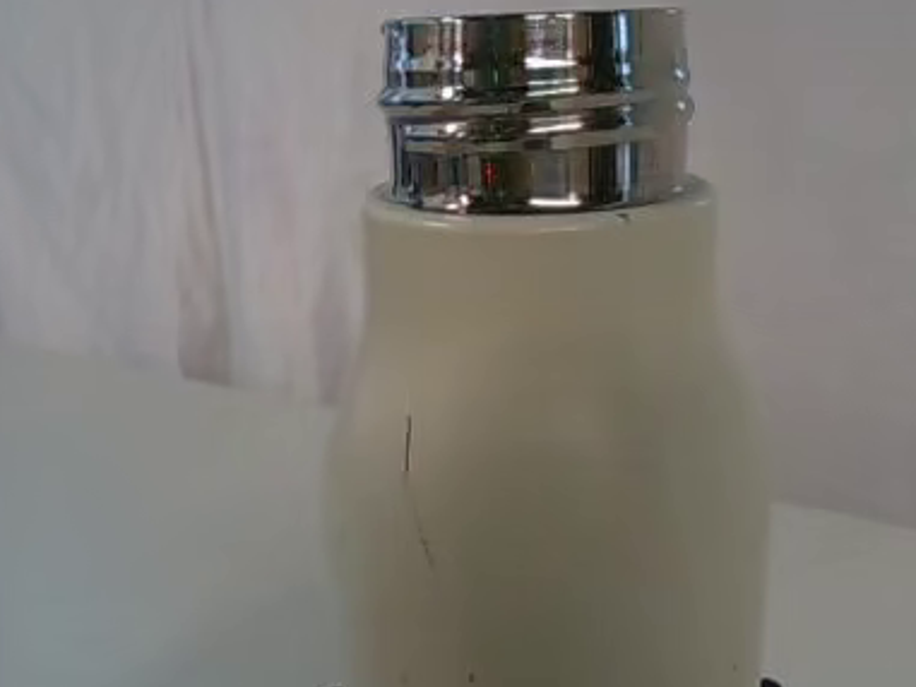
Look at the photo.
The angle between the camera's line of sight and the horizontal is 18 deg.
